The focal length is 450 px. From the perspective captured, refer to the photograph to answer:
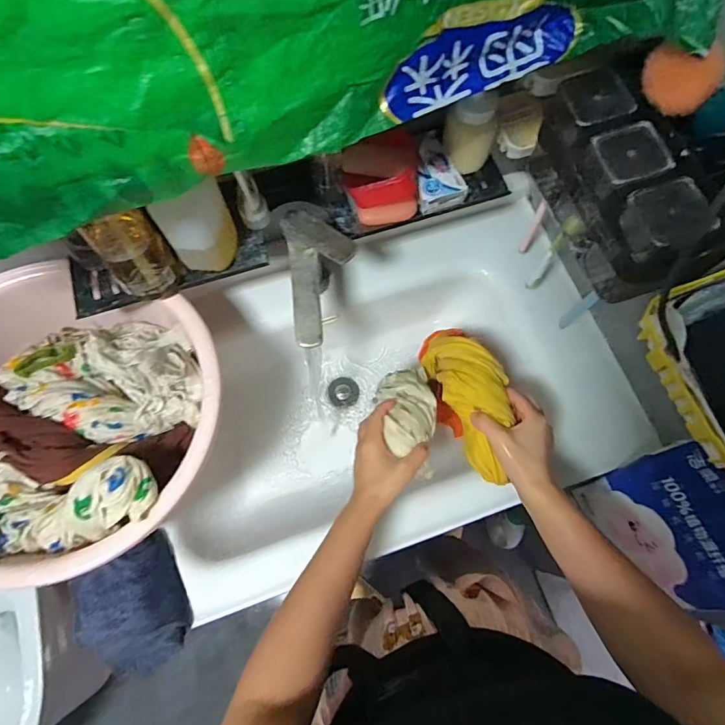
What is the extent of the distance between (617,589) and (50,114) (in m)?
0.60

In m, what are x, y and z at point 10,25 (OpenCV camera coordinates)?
(-0.188, -0.181, 0.238)

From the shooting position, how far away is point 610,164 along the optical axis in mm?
418

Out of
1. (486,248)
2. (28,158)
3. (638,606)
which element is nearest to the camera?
(28,158)

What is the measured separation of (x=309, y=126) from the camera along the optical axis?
35.5 cm

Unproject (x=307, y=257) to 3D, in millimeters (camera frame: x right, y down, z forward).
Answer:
(-72, -137, 583)

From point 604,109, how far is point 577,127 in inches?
1.15

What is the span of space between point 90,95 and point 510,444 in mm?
484

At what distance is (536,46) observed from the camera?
1.211ft

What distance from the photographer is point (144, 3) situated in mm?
248

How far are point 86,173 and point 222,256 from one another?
8.78 inches

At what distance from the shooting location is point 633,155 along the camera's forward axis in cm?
41.5

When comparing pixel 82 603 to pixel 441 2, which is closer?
pixel 441 2

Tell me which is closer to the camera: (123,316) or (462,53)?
(462,53)

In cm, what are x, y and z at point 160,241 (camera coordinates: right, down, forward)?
(-23.4, -14.0, 51.7)

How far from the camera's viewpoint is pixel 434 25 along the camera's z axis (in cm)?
32.5

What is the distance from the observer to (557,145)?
479 mm

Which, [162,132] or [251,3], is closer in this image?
[251,3]

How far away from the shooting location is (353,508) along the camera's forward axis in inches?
19.77

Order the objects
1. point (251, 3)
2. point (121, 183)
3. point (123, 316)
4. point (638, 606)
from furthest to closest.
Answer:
point (123, 316)
point (638, 606)
point (121, 183)
point (251, 3)

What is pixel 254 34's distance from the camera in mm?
282

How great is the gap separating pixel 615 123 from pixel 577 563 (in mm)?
435

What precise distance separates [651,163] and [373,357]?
519 millimetres
